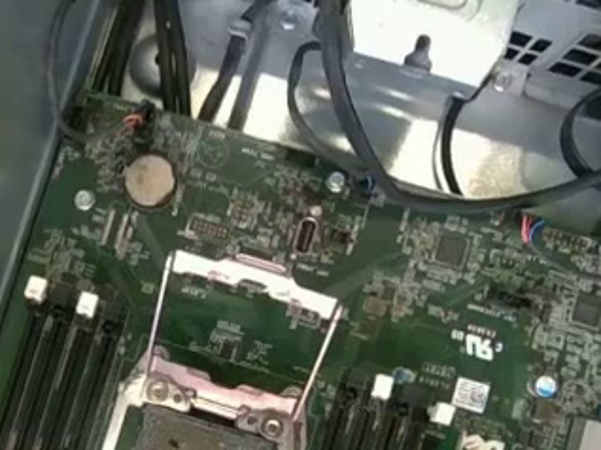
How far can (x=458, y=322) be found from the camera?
30.1 centimetres

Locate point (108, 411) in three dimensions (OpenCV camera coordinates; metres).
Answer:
(-0.075, 0.072, 0.282)

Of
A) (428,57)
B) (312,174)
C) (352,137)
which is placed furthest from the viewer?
(312,174)

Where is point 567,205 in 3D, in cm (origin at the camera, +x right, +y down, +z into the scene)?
(10.9, -0.7, 32.3)

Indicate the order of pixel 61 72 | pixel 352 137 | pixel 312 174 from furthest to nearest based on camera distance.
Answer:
pixel 312 174 → pixel 61 72 → pixel 352 137

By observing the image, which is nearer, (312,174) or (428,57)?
(428,57)

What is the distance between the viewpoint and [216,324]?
0.292 metres

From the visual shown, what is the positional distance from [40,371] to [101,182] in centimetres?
7.9

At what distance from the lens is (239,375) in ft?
0.949

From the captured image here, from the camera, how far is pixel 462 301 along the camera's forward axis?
0.994 ft

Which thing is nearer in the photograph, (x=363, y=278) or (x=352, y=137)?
(x=352, y=137)

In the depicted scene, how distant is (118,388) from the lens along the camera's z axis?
0.927 ft

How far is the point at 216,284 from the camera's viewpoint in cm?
29.5

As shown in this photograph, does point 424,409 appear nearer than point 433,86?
No

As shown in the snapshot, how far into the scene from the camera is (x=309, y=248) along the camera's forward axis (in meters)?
0.287

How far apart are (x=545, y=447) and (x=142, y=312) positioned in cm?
16.6

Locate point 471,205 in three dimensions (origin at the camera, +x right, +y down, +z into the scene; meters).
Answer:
(0.065, -0.007, 0.299)

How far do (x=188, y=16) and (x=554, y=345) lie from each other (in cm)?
20.4

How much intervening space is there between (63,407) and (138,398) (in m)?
0.030

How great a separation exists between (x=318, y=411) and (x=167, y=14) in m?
0.174

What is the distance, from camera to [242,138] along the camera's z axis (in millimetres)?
306

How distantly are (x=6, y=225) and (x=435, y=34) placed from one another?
0.528ft

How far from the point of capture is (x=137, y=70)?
323mm
